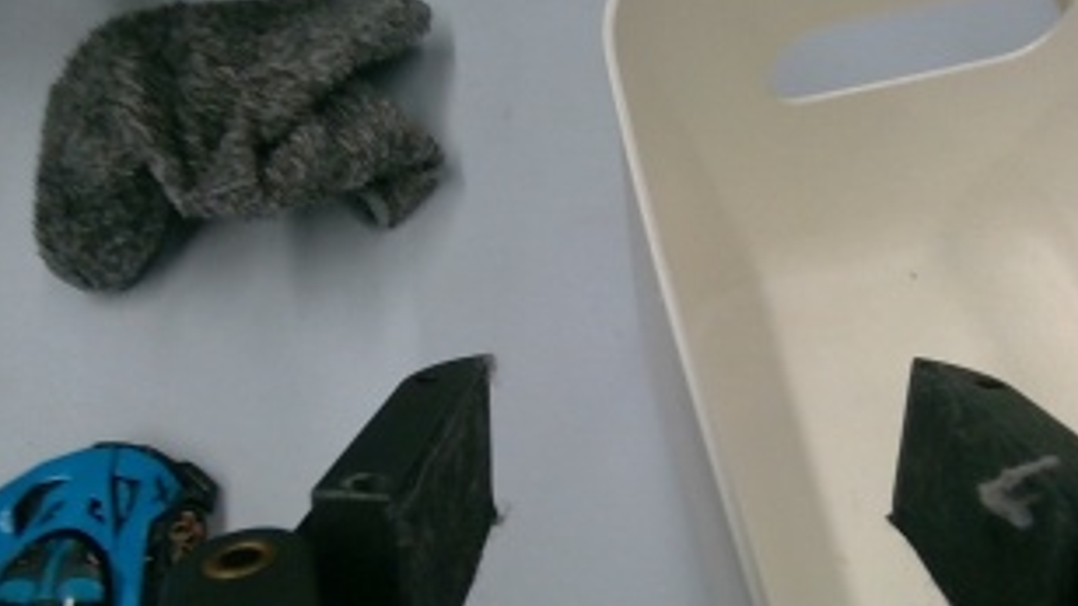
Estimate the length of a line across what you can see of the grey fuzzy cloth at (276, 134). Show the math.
Actual size ≈ 12.7 cm
Opposite edges: (39, 157), (416, 122)
Size in pixels = √((416 − 39)² + (157 − 122)²) = 379 px
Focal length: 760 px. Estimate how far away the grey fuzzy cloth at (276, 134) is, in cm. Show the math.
Depth = focal length × actual size ÷ size in pixels = 760 × 12.7 ÷ 379 = 25.5 cm
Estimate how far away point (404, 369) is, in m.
0.277
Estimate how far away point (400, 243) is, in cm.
29.9
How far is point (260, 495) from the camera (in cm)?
26.0
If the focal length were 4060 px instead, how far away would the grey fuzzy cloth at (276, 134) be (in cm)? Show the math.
Depth = focal length × actual size ÷ size in pixels = 4060 × 12.7 ÷ 379 = 136.0 cm
